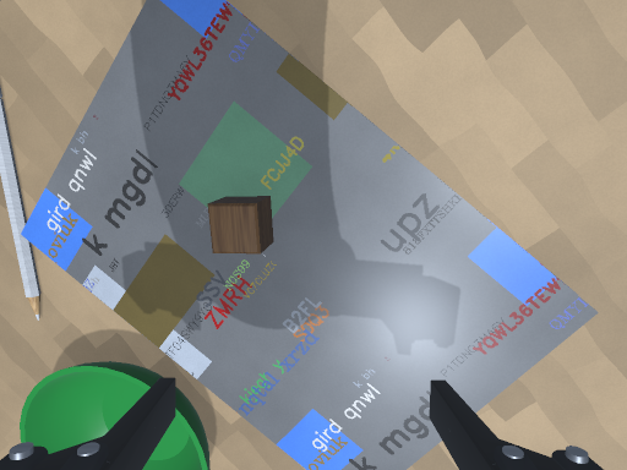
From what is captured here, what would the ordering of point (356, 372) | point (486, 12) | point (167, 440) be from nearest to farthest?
point (486, 12) → point (356, 372) → point (167, 440)

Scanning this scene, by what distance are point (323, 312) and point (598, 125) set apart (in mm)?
135

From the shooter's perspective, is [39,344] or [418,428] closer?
[418,428]

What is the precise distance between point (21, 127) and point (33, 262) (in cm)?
7.3

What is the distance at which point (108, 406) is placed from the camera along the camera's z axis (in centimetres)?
24.0

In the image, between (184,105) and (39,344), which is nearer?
(184,105)

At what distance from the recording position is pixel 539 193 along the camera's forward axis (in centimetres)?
17.2

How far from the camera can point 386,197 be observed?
0.17 m

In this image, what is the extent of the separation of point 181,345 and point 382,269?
0.11 m

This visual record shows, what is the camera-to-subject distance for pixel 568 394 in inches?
7.51

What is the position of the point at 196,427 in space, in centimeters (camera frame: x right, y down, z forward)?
(-5.7, 9.4, 19.9)

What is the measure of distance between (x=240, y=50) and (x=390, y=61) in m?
0.06

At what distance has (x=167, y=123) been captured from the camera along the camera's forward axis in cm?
17.5

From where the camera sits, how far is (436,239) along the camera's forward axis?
0.543 feet

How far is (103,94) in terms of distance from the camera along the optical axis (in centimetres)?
17.8

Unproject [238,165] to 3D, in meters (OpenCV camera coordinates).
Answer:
(-0.032, -0.029, 0.174)

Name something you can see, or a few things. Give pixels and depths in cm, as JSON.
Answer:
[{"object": "block", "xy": [240, 224], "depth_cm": 15.8}, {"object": "pencil", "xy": [17, 214], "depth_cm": 21.8}, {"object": "book", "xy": [334, 267], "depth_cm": 17.7}, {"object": "bowl", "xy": [101, 405], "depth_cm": 24.1}]

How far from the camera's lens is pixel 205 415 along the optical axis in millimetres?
233
